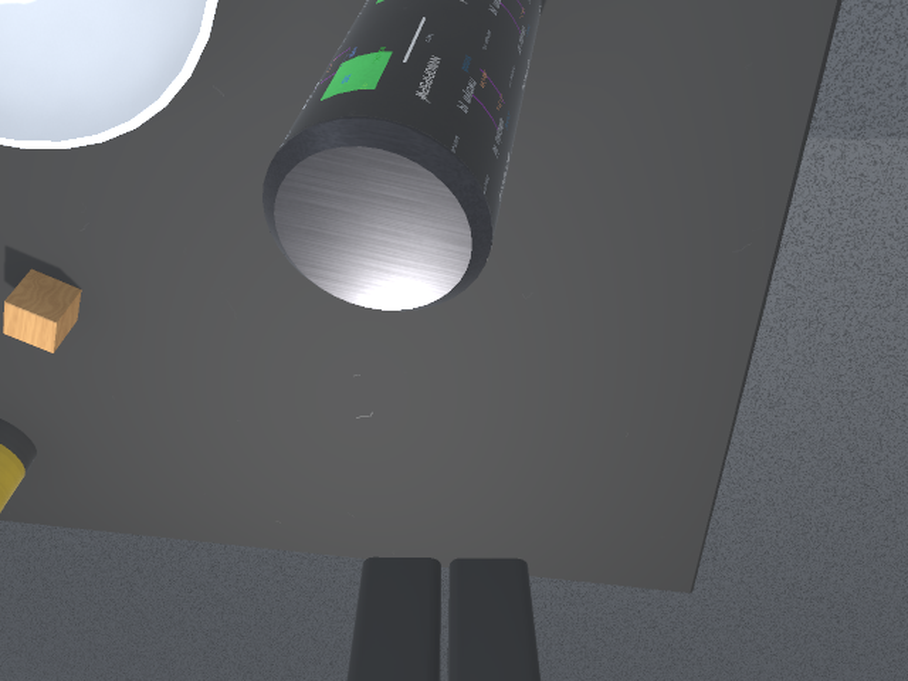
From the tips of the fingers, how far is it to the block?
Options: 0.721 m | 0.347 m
0.347 m
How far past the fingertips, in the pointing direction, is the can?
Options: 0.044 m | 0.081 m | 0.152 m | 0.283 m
0.081 m
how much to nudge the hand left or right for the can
left: 0.009 m
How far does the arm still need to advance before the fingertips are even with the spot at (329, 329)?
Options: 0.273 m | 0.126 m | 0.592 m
0.273 m
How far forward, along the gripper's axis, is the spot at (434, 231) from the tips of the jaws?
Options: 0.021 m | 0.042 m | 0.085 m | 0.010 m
0.085 m
